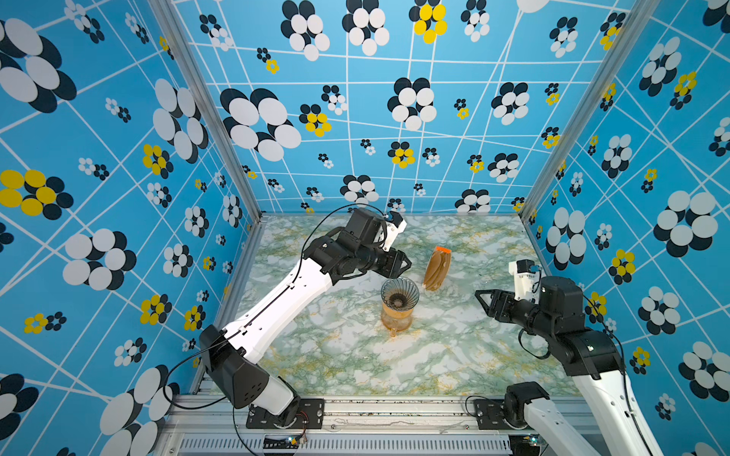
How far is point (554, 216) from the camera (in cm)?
107.5
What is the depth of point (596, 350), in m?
0.461
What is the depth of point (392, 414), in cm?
76.4
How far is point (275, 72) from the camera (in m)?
0.834
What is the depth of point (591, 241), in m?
0.891
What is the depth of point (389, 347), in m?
0.870
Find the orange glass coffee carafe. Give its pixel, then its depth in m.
(399, 325), 0.916 m
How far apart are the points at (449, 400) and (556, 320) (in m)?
0.428
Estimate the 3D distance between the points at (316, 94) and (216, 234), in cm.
58.2
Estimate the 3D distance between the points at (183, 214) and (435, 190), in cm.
90.4
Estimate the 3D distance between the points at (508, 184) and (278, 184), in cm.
94.3
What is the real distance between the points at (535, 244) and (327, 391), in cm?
99.2
